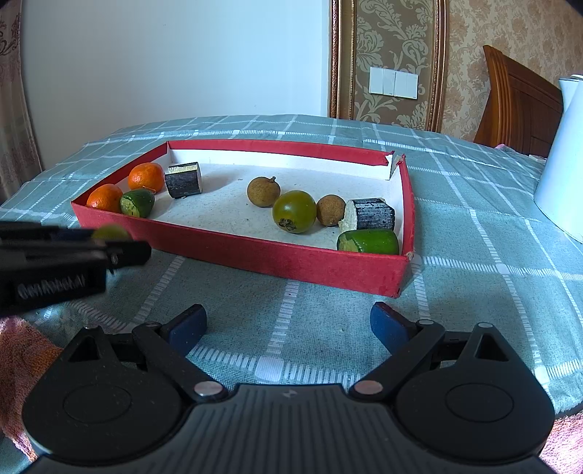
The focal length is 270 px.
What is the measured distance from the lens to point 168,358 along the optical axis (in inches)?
2.58

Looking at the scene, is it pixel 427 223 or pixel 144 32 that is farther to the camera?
pixel 144 32

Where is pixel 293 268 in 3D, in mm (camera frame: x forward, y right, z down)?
(170, 3, 16)

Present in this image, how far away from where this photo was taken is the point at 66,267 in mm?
72

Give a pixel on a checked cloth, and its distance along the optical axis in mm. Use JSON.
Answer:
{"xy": [473, 226], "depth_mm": 235}

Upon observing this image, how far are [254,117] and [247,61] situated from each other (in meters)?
0.331

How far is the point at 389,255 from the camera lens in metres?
0.147

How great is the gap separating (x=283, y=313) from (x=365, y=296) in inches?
2.12

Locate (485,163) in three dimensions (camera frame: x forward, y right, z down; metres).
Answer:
(0.405, 0.373, -0.151)

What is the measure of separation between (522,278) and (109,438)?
27.8cm

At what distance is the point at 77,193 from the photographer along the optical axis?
31.6 centimetres

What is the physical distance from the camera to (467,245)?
21.1cm

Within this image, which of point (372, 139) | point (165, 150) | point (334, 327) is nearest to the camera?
point (334, 327)

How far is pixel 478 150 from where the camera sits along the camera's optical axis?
481 mm

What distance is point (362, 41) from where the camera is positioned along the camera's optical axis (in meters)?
0.632

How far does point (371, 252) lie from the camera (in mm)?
160

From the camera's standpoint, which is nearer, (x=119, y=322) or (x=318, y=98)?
(x=119, y=322)

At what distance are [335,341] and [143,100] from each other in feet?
3.245
